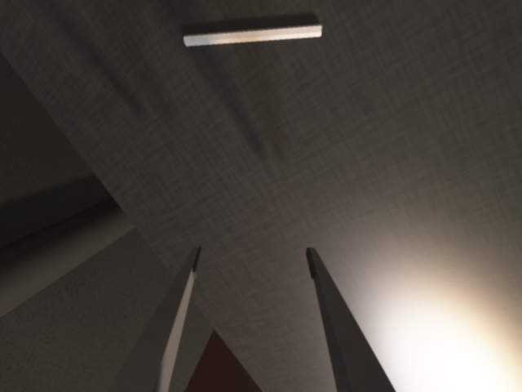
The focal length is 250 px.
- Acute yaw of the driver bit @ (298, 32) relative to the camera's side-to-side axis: 1°
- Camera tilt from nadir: 24°
